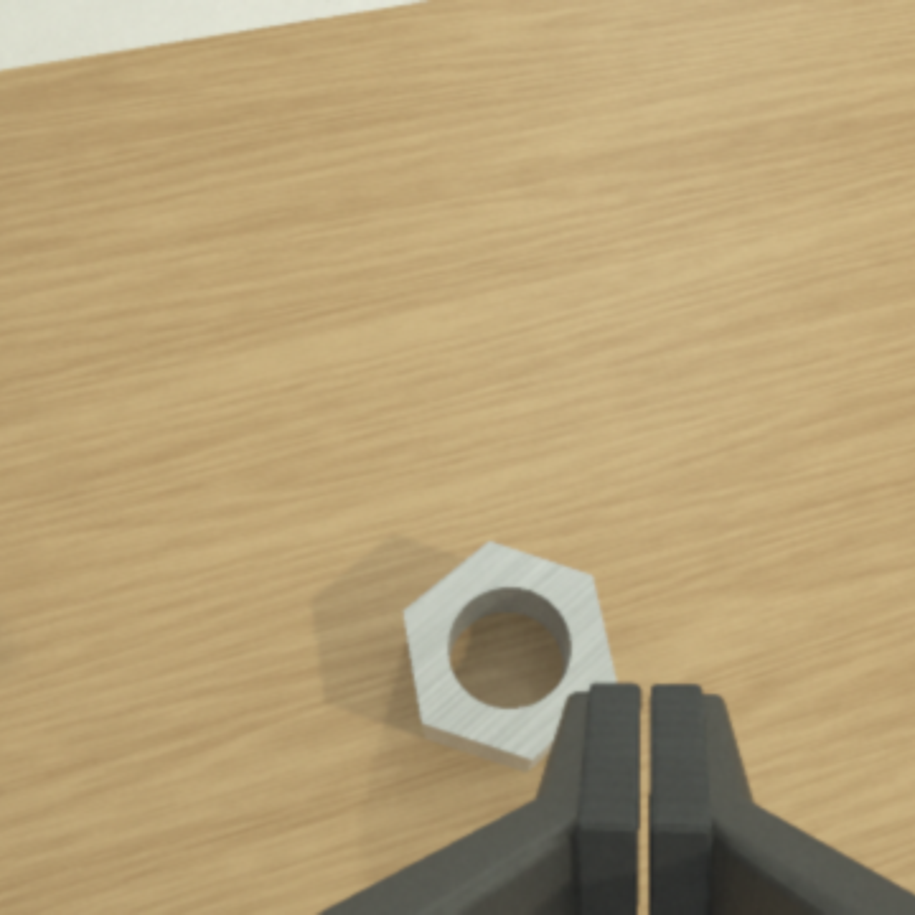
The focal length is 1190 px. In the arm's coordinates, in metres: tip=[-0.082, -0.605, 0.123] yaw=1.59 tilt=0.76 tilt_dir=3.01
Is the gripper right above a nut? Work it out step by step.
Nut: pixel (489, 596)
Spot straight below the gripper: (562, 831)
Error right in the picture ≈ -0.018 m
Error up in the picture ≈ 0.044 m
Picture right, in the arm's axes = (cos(yaw), sin(yaw)) = (cos(1.59), sin(1.59)) = (-0.019, 1.000)
Picture up, in the arm's axes = (-sin(yaw), cos(yaw)) = (-1.000, -0.019)
Move = error right * picture right + error up * picture up = -0.018 * (-0.019, 1.000) + 0.044 * (-1.000, -0.019) = (-0.044, -0.019) m
Goal = tip + move = (-0.082, -0.605) + (-0.044, -0.019) = (-0.126, -0.624) m
Distance to move = sqrt((-0.044)^2 + (-0.019)^2) = 0.048 m
Lined up (within 0.02 m)? 0.048 >= 0.02, so no
